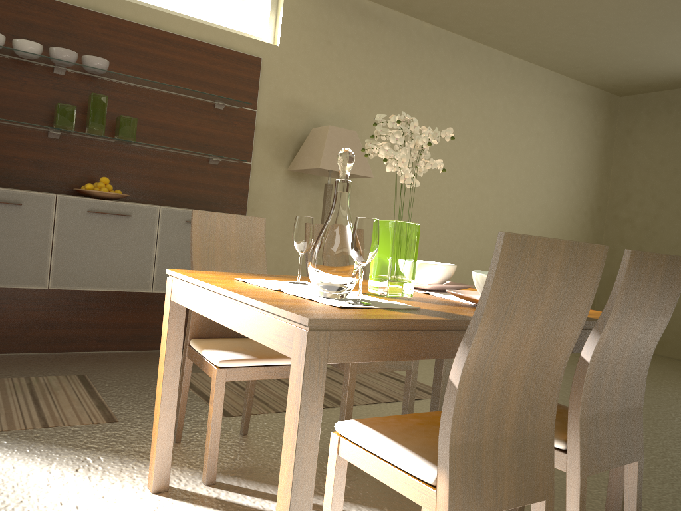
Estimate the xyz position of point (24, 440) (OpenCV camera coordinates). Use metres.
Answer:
(-1.29, 0.76, 2.42)

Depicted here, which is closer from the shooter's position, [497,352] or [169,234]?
[497,352]

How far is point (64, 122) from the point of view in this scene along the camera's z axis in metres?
3.61

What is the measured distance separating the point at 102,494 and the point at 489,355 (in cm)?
150

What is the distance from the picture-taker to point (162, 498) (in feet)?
6.72

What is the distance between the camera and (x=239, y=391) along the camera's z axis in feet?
11.3

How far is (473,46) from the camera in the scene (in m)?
5.78

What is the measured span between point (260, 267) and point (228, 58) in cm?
231

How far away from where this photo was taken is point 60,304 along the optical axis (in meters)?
3.89

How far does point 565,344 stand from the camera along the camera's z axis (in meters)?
1.41

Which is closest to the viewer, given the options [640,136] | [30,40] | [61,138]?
[30,40]

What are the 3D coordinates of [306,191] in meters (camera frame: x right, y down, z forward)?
(-0.28, -0.53, 4.89)

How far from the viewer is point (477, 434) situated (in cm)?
131

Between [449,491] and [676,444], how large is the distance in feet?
8.83

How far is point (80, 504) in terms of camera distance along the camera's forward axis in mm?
1948

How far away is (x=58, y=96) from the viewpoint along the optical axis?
12.4ft

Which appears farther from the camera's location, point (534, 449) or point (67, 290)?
point (67, 290)

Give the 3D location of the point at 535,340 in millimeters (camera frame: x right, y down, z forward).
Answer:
(441, 194, 1338)

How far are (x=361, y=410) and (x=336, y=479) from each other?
5.81ft

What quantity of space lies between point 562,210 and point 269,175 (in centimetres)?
376

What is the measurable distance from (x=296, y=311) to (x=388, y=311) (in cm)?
30

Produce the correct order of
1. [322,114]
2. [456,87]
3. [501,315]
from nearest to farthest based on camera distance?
1. [501,315]
2. [322,114]
3. [456,87]

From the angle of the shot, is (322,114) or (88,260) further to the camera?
(322,114)
